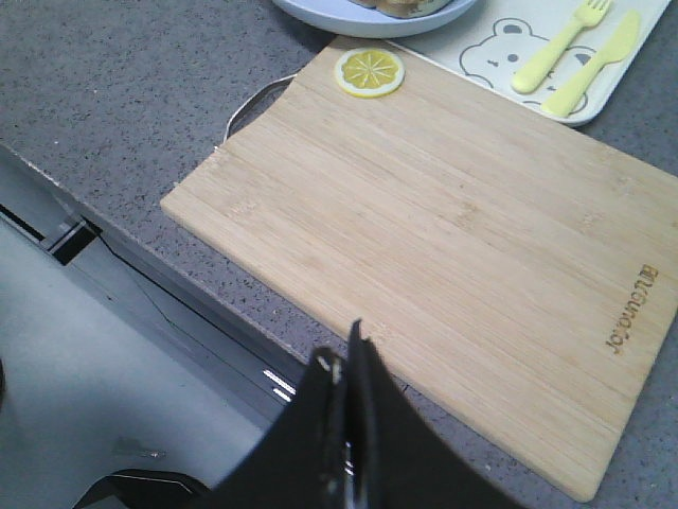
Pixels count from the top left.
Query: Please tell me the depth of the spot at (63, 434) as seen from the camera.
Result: Roughly 1.117m.
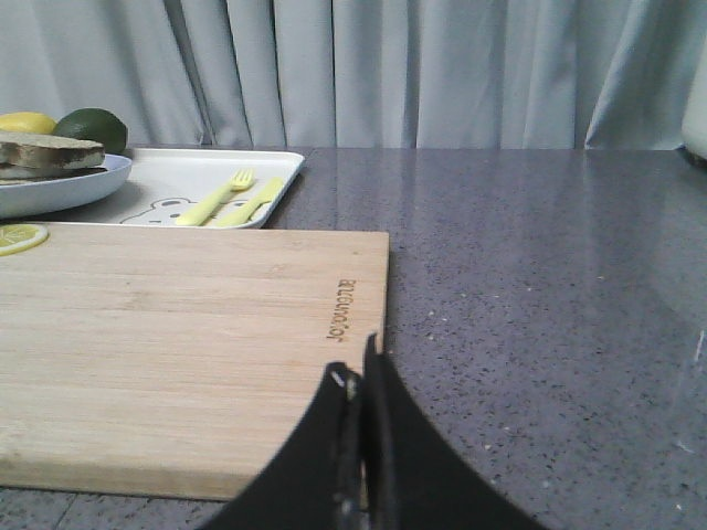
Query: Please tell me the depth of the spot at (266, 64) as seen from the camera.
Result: Roughly 0.731m.
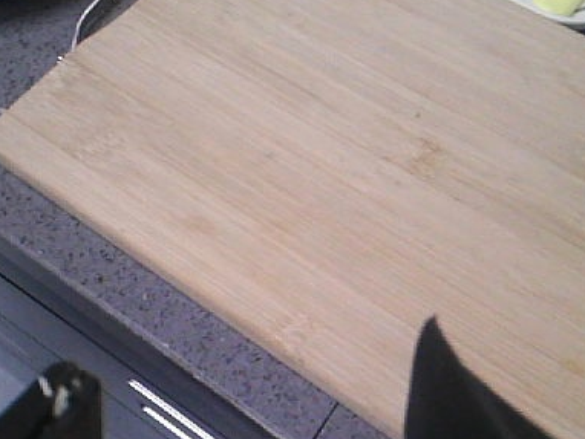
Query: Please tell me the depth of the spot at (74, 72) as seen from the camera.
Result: Roughly 0.387m.
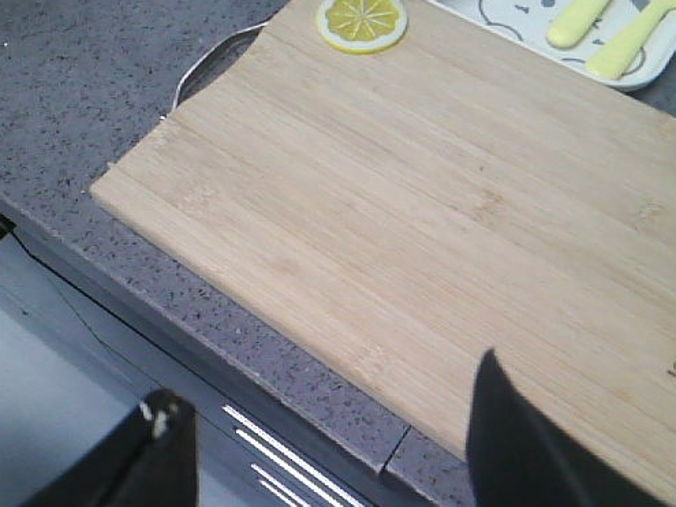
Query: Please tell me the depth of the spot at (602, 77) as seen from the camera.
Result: Roughly 0.423m.
